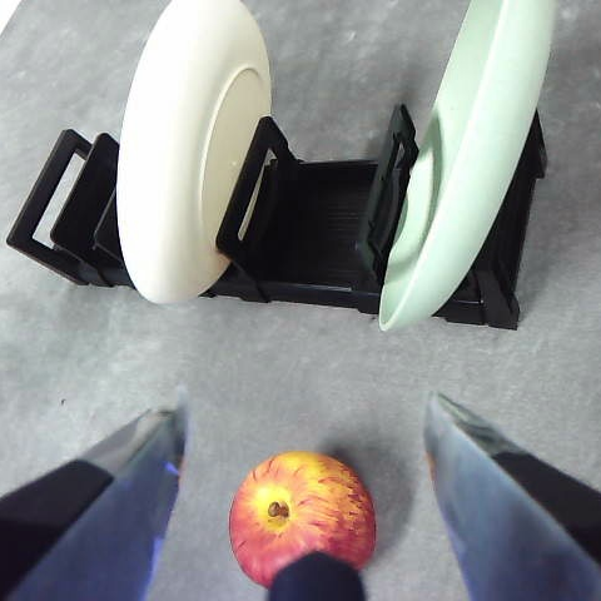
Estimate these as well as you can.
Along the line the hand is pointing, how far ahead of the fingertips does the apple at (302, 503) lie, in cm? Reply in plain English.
Ignoring sideways offset, the apple at (302, 503) is ahead of the fingertips along the approach axis by 10.5 centimetres.
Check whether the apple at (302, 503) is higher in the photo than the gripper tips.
No.
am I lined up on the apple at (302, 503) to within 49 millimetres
No.
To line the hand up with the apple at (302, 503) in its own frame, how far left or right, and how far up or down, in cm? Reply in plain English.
The in-plane displacement from the gripper axis to the apple at (302, 503) amounts to 0.2 centimetres left and 12.0 centimetres down.
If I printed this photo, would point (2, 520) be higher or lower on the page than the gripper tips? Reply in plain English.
Point (2, 520) is lower in the photo.
